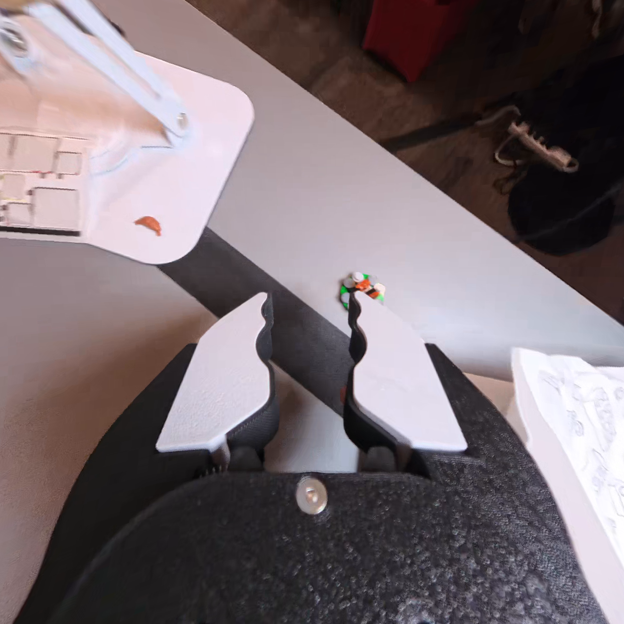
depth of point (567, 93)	40.8 in
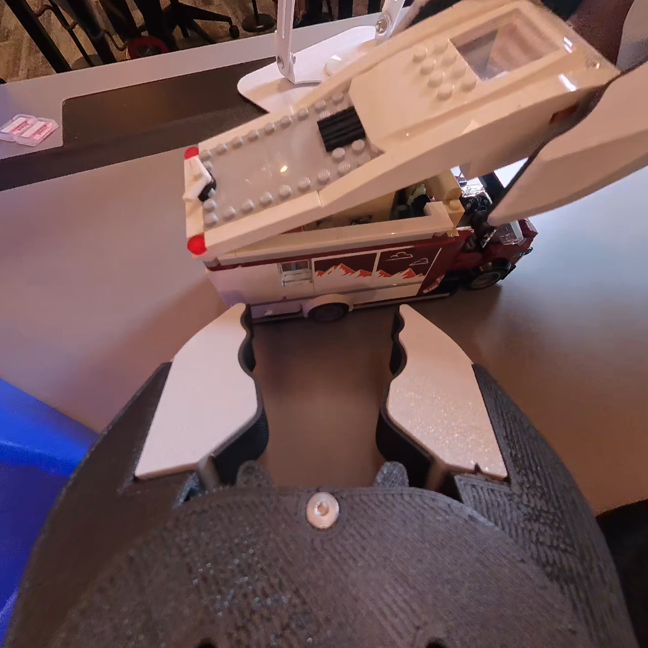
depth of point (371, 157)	4.1 in
